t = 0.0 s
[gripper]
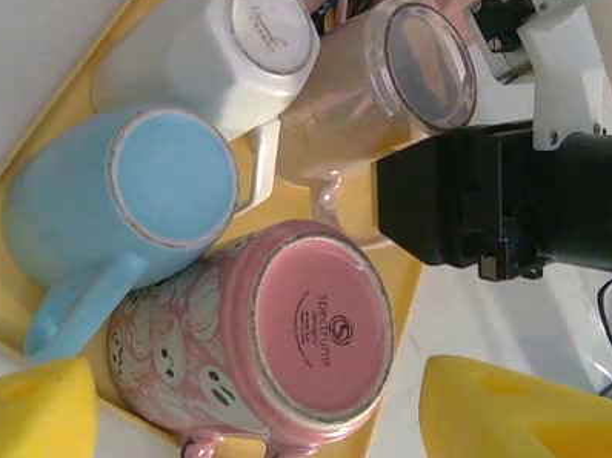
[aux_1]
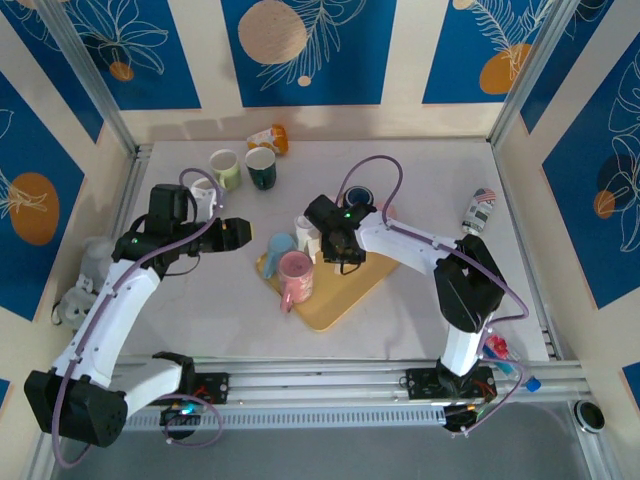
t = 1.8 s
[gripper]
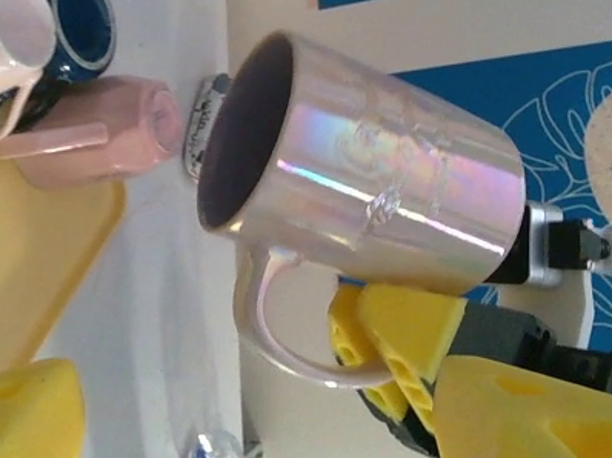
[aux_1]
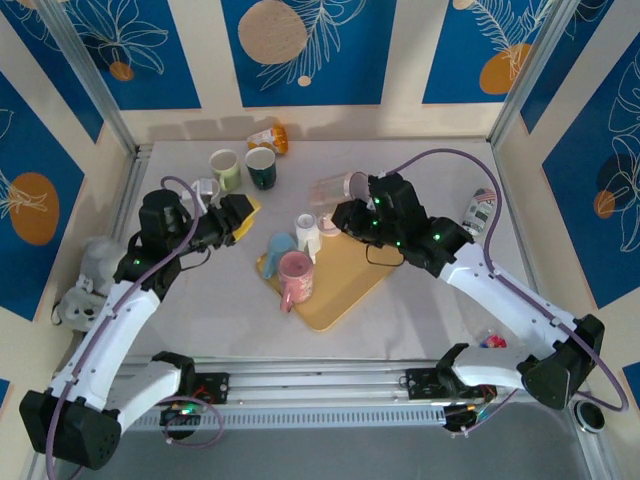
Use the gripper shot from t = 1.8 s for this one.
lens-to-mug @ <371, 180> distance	0.218 meters
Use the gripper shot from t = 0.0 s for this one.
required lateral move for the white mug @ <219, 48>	left
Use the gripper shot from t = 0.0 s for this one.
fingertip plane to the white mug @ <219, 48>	0.180 meters
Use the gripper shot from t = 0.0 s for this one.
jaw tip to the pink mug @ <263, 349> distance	0.128 meters
